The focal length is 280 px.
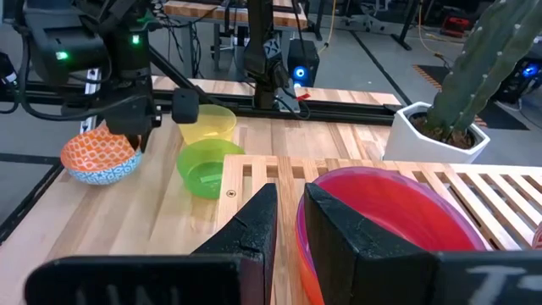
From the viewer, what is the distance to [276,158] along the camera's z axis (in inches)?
11.90

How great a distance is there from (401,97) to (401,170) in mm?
2880

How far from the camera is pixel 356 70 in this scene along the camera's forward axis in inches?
130.74

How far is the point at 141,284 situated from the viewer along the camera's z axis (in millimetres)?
35

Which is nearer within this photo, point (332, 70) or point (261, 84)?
point (261, 84)

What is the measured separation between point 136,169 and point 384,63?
12.395 ft

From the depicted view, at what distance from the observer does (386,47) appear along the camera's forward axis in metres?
4.172

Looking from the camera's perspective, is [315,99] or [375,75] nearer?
[315,99]

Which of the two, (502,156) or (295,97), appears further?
(502,156)

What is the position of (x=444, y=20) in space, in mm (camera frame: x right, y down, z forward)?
(2971, -2225, 4668)

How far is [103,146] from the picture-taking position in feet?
1.532

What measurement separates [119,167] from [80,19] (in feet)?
0.734

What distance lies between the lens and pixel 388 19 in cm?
475.8

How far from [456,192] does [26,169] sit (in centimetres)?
213.0

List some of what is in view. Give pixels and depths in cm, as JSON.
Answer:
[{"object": "table", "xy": [102, 216], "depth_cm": 41.8}]

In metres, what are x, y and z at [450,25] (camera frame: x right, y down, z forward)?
(3.074, -2.139, 4.670)

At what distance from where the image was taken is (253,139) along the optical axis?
611 mm

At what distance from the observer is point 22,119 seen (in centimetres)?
202.6
